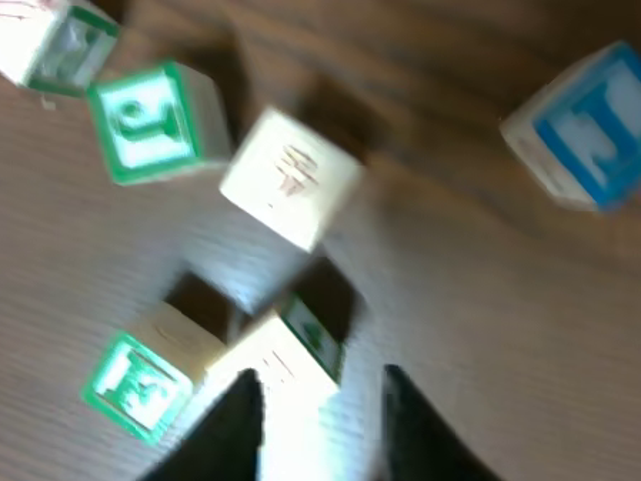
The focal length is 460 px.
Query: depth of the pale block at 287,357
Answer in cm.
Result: 14.1 cm
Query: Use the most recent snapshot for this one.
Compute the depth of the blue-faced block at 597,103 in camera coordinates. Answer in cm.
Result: 11.9 cm
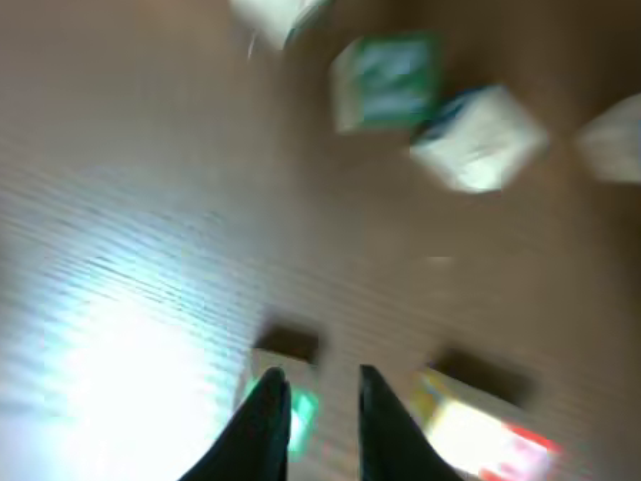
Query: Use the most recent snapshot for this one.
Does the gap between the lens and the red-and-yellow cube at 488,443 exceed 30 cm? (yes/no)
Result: No
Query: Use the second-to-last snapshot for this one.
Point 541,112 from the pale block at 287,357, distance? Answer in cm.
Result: 10.0 cm
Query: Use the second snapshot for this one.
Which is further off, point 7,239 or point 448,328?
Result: Point 448,328
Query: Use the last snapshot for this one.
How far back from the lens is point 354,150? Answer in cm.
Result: 18.8 cm
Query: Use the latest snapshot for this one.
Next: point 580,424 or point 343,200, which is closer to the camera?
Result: Point 343,200
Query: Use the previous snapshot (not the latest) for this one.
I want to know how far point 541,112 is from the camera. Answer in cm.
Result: 12.4 cm
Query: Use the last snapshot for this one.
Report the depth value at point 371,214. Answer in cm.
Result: 19.5 cm
